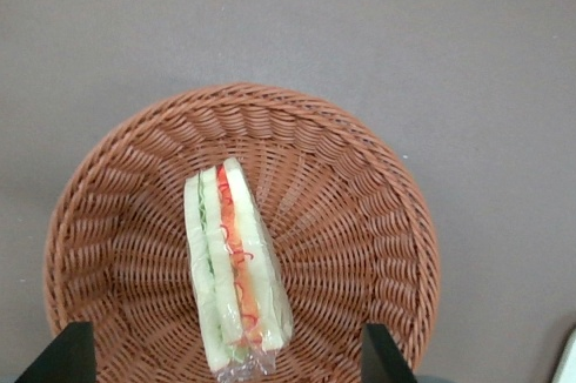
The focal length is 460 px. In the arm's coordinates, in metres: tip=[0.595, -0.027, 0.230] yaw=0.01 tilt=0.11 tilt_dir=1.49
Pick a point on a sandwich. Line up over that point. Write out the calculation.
Sandwich: pixel (234, 267)
Going straight down, the gripper lands at: (243, 254)
Offset right in the image ≈ -0.006 m
Offset up in the image ≈ -0.008 m
Image right, in the arm's axes = (cos(yaw), sin(yaw)) = (cos(0.01), sin(0.01)) = (1.000, 0.010)
Image up, in the arm's axes = (-sin(yaw), cos(yaw)) = (-0.010, 1.000)
Move = offset right * image right + offset up * image up = -0.006 * (1.000, 0.010) + (-0.008) * (-0.010, 1.000) = (-0.006, -0.008) m
Target = tip + move = (0.595, -0.027) + (-0.006, -0.008) = (0.589, -0.035) m
Length of the move = sqrt((-0.006)^2 + (-0.008)^2) = 0.010 m
Lined up already (within 0.02 m)? 0.010 < 0.02, so yes
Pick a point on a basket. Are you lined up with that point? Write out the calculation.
Basket: pixel (356, 214)
Going straight down, the gripper lands at: (243, 254)
Offset right in the image ≈ 0.090 m
Offset up in the image ≈ 0.013 m
Image right, in the arm's axes = (cos(yaw), sin(yaw)) = (cos(0.01), sin(0.01)) = (1.000, 0.010)
Image up, in the arm's axes = (-sin(yaw), cos(yaw)) = (-0.010, 1.000)
Move = offset right * image right + offset up * image up = 0.090 * (1.000, 0.010) + 0.013 * (-0.010, 1.000) = (0.090, 0.014) m
Target = tip + move = (0.595, -0.027) + (0.090, 0.014) = (0.685, -0.013) m
Length of the move = sqrt(0.090^2 + 0.014^2) = 0.091 m
Lined up (within 0.02 m)? 0.091 >= 0.02, so no
